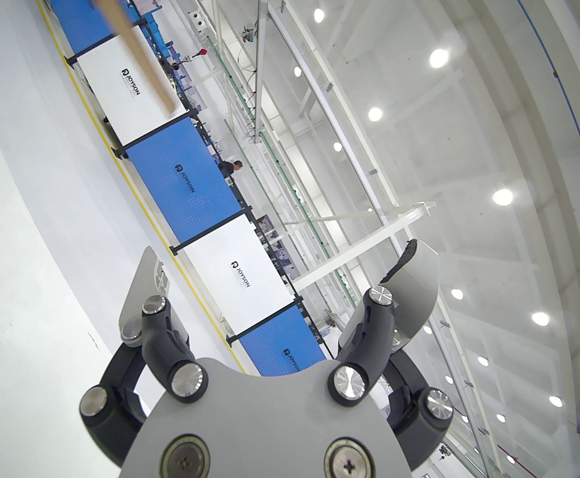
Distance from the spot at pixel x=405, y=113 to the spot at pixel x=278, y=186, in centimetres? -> 323.0
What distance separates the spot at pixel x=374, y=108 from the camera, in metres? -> 3.730
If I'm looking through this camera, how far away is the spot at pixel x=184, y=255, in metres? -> 2.831
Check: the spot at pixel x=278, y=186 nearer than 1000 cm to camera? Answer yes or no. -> yes
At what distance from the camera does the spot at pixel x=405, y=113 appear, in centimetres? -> 328.1
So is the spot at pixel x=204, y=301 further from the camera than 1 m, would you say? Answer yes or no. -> yes
